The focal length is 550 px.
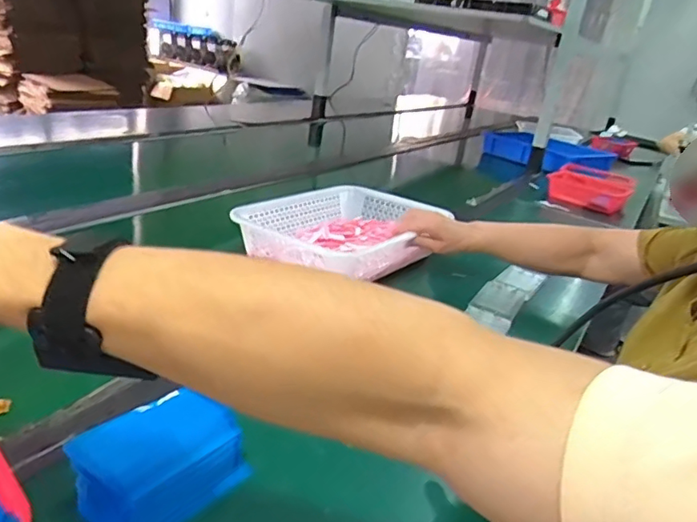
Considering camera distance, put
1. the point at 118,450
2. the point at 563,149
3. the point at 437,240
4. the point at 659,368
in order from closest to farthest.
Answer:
1. the point at 118,450
2. the point at 659,368
3. the point at 437,240
4. the point at 563,149

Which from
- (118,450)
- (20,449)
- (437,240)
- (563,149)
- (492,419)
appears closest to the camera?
(492,419)

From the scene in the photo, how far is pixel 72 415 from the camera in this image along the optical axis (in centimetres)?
53.4

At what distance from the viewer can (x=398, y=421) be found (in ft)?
0.807

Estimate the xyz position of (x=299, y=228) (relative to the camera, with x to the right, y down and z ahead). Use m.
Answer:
(-0.094, -0.062, 1.057)

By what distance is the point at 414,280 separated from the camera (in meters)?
1.051

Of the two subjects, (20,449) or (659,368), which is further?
(659,368)

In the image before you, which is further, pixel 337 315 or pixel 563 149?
pixel 563 149

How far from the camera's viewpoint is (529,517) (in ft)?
0.694

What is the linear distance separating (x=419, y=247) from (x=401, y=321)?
0.721 m

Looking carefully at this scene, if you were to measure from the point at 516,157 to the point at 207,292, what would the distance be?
8.362 ft

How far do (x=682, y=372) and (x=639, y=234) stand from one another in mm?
305

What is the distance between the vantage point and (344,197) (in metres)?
1.185

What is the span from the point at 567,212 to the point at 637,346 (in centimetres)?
110.8

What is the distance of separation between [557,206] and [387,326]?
1702 mm

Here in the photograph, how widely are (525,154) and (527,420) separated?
2.504 meters

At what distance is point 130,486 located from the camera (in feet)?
1.354

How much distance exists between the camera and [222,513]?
1.560 ft

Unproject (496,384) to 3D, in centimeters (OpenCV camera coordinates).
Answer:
(6.0, 5.0, 22.6)

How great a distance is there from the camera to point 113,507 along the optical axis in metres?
0.407

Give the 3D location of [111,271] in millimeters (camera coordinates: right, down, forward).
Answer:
(-112, 5, 262)

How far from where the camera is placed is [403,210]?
3.849ft

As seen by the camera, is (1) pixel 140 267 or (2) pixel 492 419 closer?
(2) pixel 492 419
